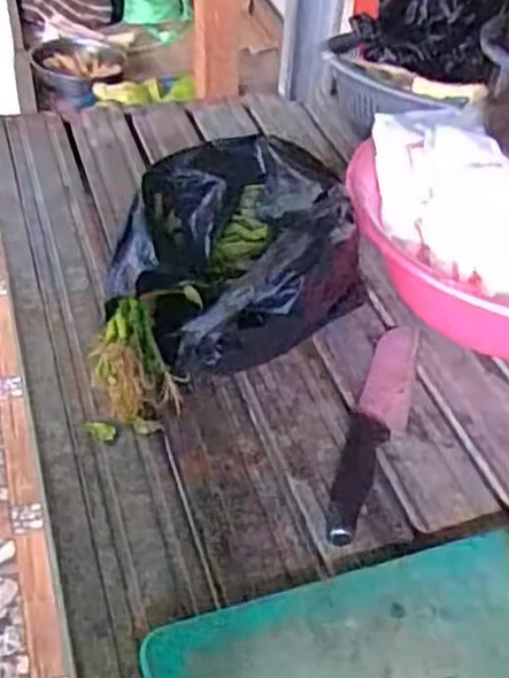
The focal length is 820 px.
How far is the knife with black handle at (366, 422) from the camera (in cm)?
68.2
